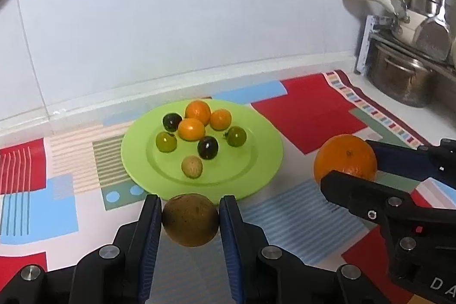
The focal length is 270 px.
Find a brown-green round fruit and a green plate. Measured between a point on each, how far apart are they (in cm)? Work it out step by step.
Brown-green round fruit: at (189, 215), depth ≈ 11.5 cm
Green plate: at (239, 170), depth ≈ 33.0 cm
Offset across the image ≈ 6.4 cm
Depth offset = 33.0 - 11.5 = 21.5 cm
Distance = √(offset across the image² + depth offset²) = √(6.4² + 21.5²) = 22.4 cm
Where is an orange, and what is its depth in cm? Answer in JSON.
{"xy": [343, 153], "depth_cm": 13.2}
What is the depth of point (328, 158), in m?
0.137
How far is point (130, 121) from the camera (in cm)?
41.2
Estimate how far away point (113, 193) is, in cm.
31.1
